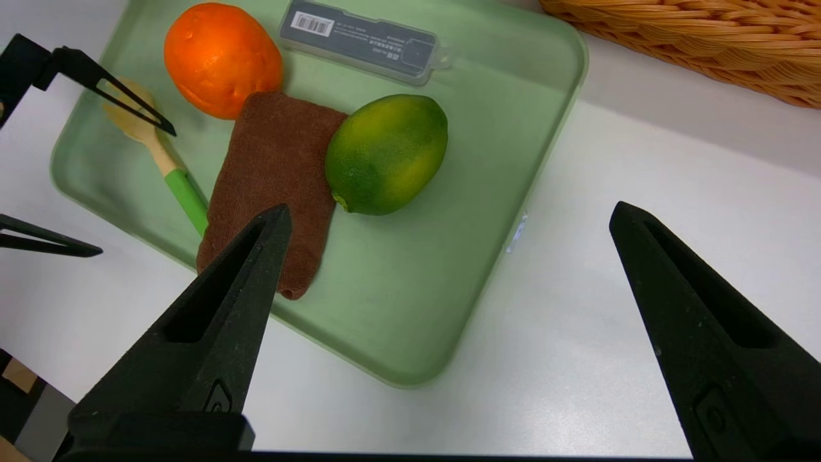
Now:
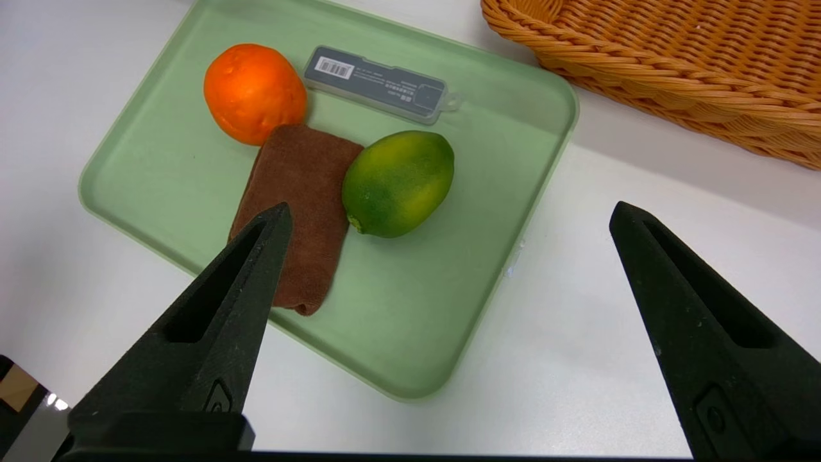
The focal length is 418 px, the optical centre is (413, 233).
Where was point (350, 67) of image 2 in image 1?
[330, 22]
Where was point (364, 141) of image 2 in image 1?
[348, 108]
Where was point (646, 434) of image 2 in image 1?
[658, 416]
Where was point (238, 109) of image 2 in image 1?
[205, 79]
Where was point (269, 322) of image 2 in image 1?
hidden
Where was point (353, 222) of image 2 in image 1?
[338, 200]
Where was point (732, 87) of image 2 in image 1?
[775, 28]
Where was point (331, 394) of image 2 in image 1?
[326, 380]
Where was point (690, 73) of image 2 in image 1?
[724, 13]
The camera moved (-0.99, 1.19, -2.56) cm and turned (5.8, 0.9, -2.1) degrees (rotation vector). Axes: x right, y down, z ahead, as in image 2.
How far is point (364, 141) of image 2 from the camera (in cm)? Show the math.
Match in image 1: (348, 108)
Lens distortion: small
Without the rotation = (348, 108) rotated by (-5.8, -0.9, 2.1) degrees = (347, 150)
Shift in x = 347 - 364 = -17 px
Pixels from centre = 347 - 413 = -66 px
Depth = (focal length * move right - pixels from centre * move ahead) / shift = (418 * (-0.99) - (-66) * (-2.56)) / (-17) = (-413.82 - 168.96) / (-17) = -582.78 / (-17) = 34.3 cm
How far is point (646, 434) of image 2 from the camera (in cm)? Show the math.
Match in image 1: (658, 416)
Lens distortion: small
Without the rotation = (658, 416) rotated by (-5.8, -0.9, 2.1) degrees = (654, 476)
Shift in y = 476 - 434 = 42 px
Pixels from centre = 476 - 233 = 243 px
Depth = (focal length * move down - pixels from centre * move ahead) / shift = (418 * 1.19 - 243 * (-2.56)) / 42 = (497.42 - (-622.08)) / 42 = 1119.5 / 42 = 26.7 cm
